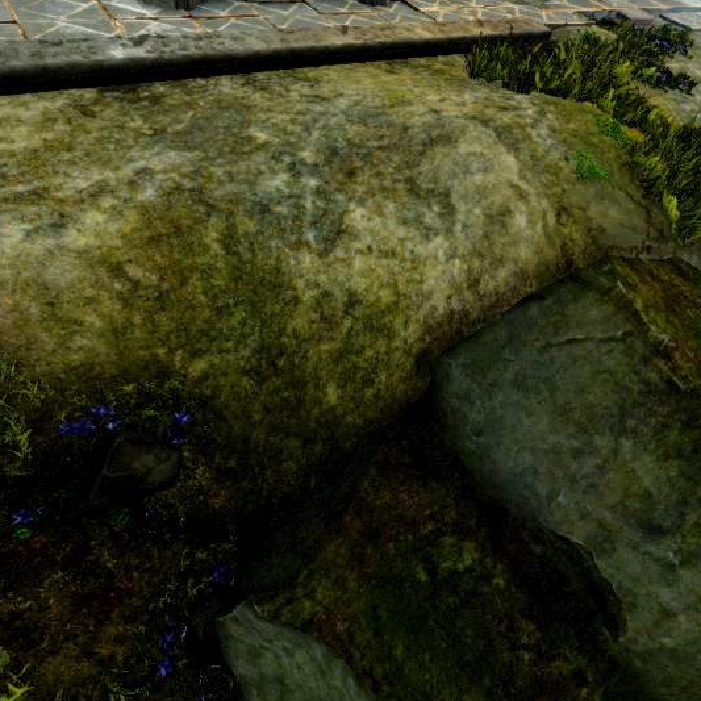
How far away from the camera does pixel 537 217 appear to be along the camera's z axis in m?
4.50

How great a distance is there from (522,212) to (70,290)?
4.39 metres

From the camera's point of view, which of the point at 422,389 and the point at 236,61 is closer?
the point at 422,389

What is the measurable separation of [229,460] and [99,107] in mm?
4244

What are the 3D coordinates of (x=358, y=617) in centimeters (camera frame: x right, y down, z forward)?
(7, 204, 316)

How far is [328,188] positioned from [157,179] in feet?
5.55

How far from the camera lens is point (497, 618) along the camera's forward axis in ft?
10.6

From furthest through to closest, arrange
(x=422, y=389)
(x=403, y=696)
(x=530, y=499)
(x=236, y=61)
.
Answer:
(x=236, y=61), (x=422, y=389), (x=530, y=499), (x=403, y=696)

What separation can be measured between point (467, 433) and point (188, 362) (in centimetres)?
269

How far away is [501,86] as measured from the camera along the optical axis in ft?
19.6

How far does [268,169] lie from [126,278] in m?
1.88

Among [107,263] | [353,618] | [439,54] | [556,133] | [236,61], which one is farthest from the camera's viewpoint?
[439,54]

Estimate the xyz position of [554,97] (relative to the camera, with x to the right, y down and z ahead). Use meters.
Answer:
(2.90, -3.57, 5.87)

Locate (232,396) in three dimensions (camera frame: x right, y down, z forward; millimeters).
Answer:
(-1068, 425, 3919)

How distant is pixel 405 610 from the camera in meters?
3.23

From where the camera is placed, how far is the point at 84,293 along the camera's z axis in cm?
369

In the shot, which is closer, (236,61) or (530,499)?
(530,499)

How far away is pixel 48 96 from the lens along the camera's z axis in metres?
5.02

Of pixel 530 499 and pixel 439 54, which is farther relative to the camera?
pixel 439 54

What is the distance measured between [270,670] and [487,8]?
464 inches

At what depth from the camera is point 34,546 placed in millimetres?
3087

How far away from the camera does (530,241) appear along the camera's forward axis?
14.6 ft

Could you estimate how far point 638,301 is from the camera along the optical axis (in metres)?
3.06
